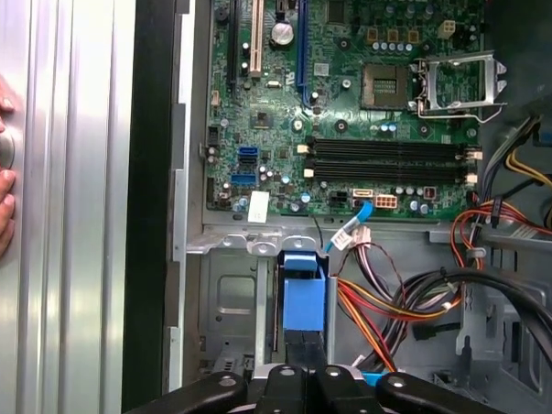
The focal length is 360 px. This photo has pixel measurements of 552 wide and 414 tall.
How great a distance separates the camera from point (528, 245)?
0.250 meters

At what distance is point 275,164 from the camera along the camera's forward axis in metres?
0.331

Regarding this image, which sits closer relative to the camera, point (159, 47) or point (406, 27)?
point (159, 47)

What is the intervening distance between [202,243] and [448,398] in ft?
0.494

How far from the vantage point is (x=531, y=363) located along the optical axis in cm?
31.0

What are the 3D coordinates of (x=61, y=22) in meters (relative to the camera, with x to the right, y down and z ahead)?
(-0.208, -0.179, 0.349)

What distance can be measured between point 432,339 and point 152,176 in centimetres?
30.5

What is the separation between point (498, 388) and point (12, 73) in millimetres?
521

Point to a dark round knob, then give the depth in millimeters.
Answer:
(0,149), 344 millimeters

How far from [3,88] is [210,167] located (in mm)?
219

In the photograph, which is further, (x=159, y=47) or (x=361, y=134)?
(x=361, y=134)

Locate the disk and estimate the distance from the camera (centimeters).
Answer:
[304, 299], 18.7 centimeters

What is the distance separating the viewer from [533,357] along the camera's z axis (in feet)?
1.010

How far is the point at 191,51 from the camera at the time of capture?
0.180m

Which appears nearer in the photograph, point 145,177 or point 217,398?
point 217,398

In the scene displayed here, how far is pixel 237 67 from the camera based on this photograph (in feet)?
1.079

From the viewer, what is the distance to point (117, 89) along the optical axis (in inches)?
13.77

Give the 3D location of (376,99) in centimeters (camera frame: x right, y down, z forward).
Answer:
(9.2, -9.9, 33.0)

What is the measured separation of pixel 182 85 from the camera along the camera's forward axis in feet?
0.588
